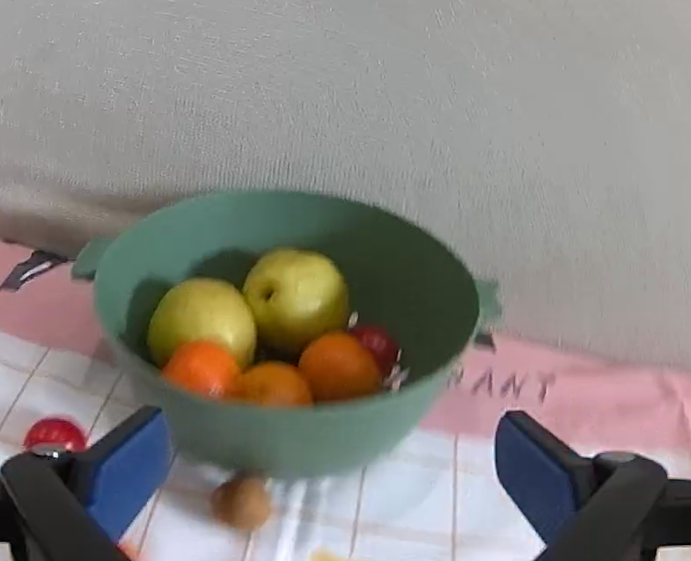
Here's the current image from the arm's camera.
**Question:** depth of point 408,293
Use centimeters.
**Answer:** 39.4 centimetres

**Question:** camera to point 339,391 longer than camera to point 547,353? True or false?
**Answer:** False

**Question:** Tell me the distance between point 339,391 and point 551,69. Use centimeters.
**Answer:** 24.9 centimetres

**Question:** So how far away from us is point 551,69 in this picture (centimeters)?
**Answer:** 40.5 centimetres

